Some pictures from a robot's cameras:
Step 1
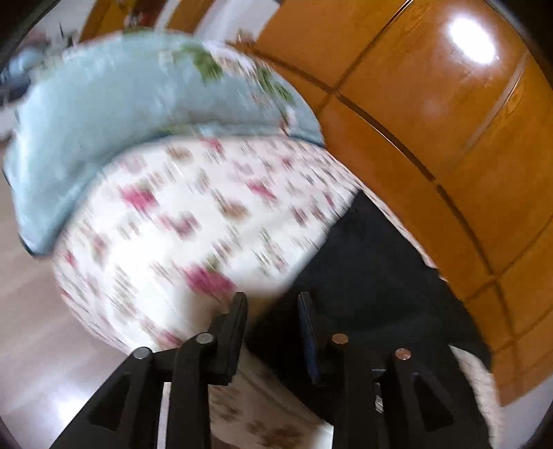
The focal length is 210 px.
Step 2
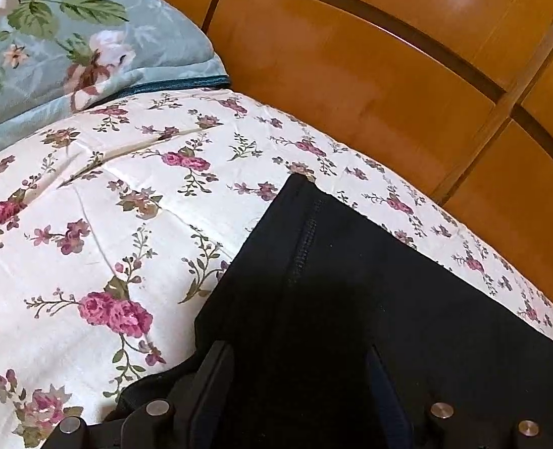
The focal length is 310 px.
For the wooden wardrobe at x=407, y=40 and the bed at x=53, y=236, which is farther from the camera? the wooden wardrobe
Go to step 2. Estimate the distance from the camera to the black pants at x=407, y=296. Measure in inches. 7.1 inches
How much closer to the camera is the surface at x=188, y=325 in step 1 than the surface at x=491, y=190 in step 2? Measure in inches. 8.0 inches
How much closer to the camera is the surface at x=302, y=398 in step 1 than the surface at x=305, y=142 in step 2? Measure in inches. 6.9 inches
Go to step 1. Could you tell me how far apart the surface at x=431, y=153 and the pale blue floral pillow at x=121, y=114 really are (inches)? 25.6 inches
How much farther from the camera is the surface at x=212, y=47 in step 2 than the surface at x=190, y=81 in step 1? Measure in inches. 5.8 inches
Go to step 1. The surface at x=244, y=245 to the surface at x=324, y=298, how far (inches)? 3.2 inches
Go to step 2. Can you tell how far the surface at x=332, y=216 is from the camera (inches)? 8.2 inches
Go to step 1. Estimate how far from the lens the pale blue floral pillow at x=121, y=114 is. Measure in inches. 6.4 inches
